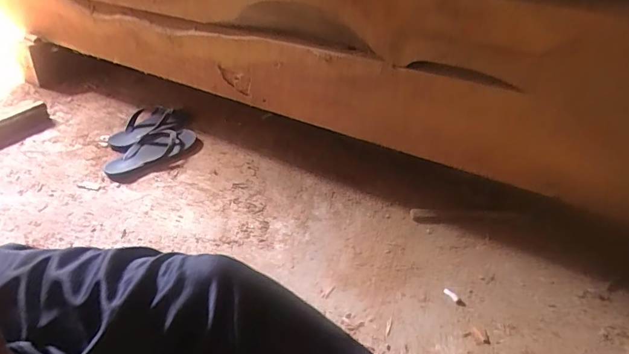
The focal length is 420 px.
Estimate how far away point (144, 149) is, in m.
1.05
